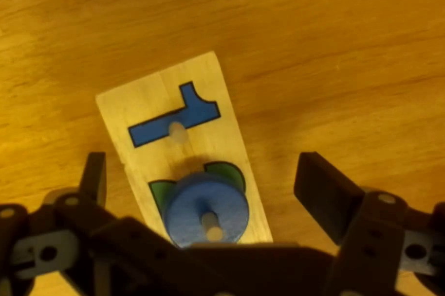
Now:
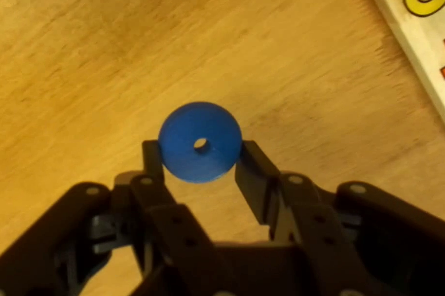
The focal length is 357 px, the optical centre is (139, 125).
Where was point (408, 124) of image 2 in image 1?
out of view
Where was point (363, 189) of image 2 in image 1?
on the gripper
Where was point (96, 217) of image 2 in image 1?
on the gripper
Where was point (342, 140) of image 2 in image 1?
out of view
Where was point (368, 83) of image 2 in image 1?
out of view
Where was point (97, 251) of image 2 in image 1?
on the gripper
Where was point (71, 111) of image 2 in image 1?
out of view
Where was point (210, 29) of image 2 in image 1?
out of view
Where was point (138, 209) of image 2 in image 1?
on the gripper
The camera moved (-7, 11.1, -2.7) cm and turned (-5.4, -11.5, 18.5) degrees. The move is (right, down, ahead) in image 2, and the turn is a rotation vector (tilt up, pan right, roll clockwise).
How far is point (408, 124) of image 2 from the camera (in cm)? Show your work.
In image 1: out of view, so can't triangulate
Estimated depth ≈ 23.3 cm
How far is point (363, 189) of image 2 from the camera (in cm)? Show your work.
In image 1: it moves with the camera, so can't triangulate
Estimated depth ≈ 11.8 cm
